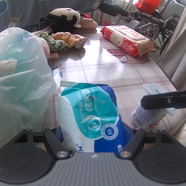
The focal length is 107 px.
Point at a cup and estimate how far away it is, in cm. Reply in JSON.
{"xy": [147, 115], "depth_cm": 13.9}
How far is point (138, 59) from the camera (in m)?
0.304
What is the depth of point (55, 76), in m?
0.221
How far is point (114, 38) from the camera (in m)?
0.317
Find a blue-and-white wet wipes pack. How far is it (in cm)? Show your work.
Location: (91, 116)
Opposite edges: (60, 127), (119, 113)
Span in the image = √((119 − 60)² + (127 − 113)²) = 61 px
Actual span ≈ 7.1 cm
Depth = focal length × actual span / span in the image = 107 × 7.1 / 61 = 12.5 cm
